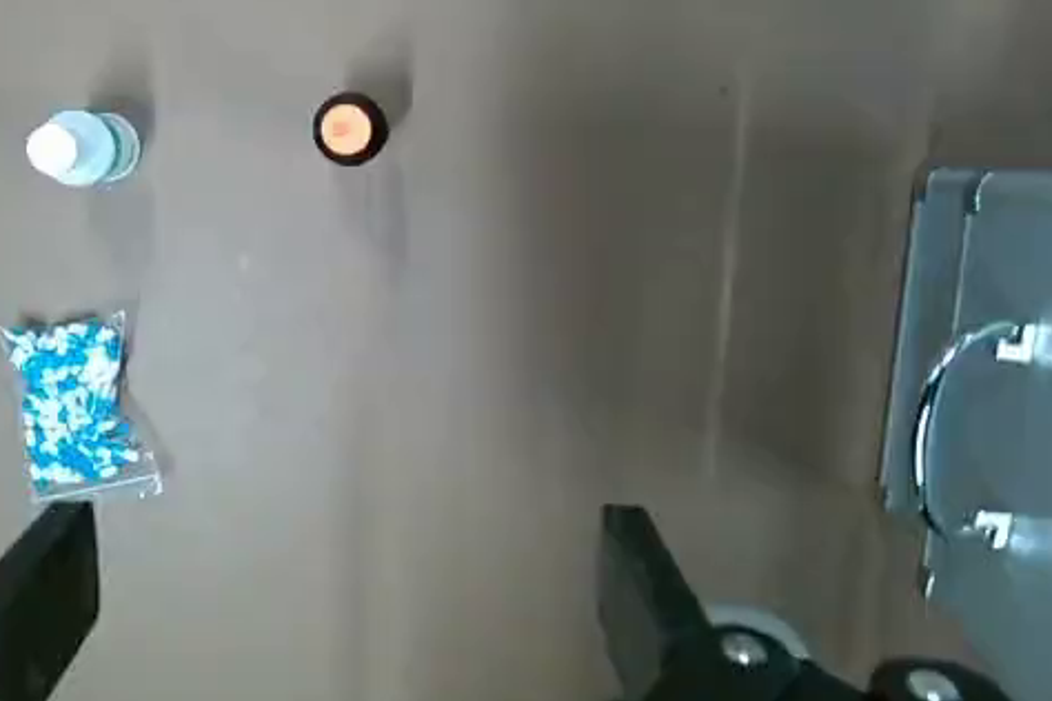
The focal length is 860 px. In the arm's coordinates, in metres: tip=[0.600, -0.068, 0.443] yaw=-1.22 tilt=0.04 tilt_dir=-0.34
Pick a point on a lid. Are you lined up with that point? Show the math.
Lid: pixel (995, 407)
Spot straight below the gripper: (382, 251)
Gap right in the picture ~ 0.314 m
Gap up in the picture ~ -0.062 m
Picture right, in the arm's axes = (cos(yaw), sin(yaw)) = (cos(-1.22), sin(-1.22)) = (0.344, -0.939)
Picture up, in the arm's axes = (-sin(yaw), cos(yaw)) = (0.939, 0.344)
Move = gap right * picture right + gap up * picture up = 0.314 * (0.344, -0.939) + (-0.062) * (0.939, 0.344) = (0.050, -0.316) m
Target = tip + move = (0.600, -0.068) + (0.050, -0.316) = (0.650, -0.384) m
Length of the move = sqrt(0.050**2 + (-0.316)**2) = 0.320 m
Lined up (within 0.02 m)? 0.320 >= 0.02, so no
